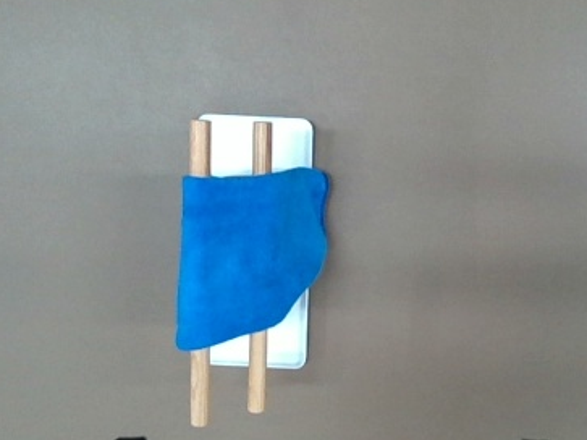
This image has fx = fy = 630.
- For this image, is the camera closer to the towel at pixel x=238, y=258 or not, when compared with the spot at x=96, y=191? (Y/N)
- Y.
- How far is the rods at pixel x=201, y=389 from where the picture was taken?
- 503 mm.
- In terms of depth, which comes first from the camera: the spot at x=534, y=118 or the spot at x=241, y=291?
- The spot at x=241, y=291.
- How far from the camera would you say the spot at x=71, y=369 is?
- 653 mm.
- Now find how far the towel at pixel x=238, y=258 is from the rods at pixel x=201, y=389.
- 112 mm.
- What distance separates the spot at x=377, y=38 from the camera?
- 570 mm.
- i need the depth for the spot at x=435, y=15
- 561 mm.
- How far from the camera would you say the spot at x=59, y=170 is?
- 624 mm.
